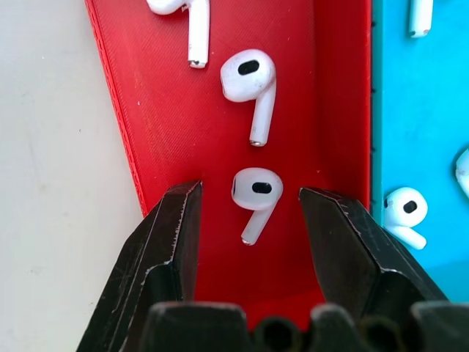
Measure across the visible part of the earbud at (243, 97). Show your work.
Actual size ~ 1.5 cm
Opposite edges: (226, 97), (274, 97)
Apparent size = 274 - 226 = 48 px
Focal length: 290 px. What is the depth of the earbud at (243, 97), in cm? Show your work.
Depth = focal length * actual size / apparent size = 290 * 1.5 / 48 = 9.1 cm
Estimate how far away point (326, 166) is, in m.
0.103
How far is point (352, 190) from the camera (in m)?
0.087
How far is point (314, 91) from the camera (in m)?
0.100
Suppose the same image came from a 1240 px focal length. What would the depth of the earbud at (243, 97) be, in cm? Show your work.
Depth = focal length * actual size / apparent size = 1240 * 1.5 / 48 = 38.8 cm
